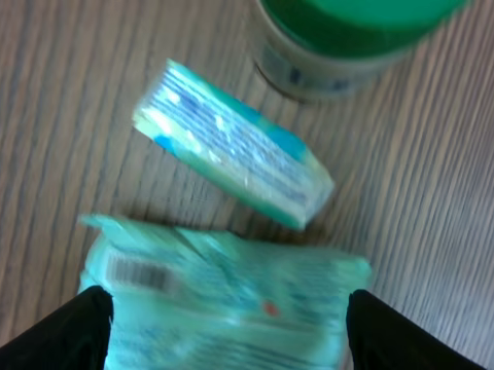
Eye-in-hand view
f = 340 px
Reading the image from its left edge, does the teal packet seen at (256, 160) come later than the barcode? Yes
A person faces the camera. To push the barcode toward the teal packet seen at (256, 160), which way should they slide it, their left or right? Left
